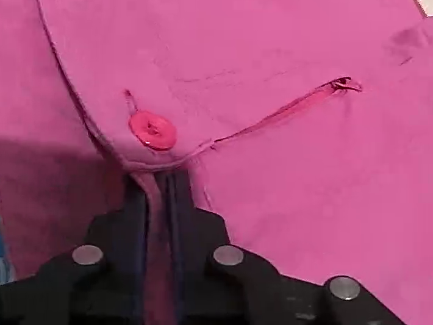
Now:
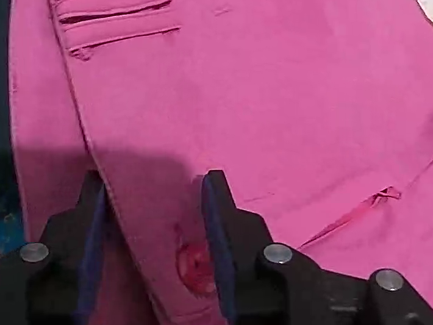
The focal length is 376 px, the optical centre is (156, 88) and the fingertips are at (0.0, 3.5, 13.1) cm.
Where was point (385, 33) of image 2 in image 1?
out of view
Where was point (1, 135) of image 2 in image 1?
out of view
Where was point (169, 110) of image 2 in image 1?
out of view
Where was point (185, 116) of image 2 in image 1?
[131, 6]
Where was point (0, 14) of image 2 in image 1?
out of view
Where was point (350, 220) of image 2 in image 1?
[308, 106]
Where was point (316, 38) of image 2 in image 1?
out of view
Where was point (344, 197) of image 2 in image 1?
[299, 82]
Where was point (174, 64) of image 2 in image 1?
out of view
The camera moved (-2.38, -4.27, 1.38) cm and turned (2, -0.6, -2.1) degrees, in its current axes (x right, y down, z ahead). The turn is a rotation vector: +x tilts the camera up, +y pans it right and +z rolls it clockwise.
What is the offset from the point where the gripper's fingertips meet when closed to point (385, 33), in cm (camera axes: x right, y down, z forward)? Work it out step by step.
Match in image 1: out of view, so can't triangulate
Depth by eye ~ 22.6 cm
Right of the camera ~ 16.0 cm
Down from the camera ~ -3.8 cm
Offset = (right, down, depth) - fingertips = (16.0, -3.8, 22.6) - (0.0, 3.5, 13.1) = (16.0, -7.3, 9.5) cm
Between the fingers? no
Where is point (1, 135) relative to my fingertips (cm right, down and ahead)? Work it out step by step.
Match in image 1: out of view, so can't triangulate
Depth by eye ~ 14.3 cm
Right of the camera ~ -6.3 cm
Down from the camera ~ 1.9 cm
Offset = (right, down, depth) - fingertips = (-6.3, 1.9, 14.3) - (0.0, 3.5, 13.1) = (-6.3, -1.6, 1.2) cm
Between the fingers? no
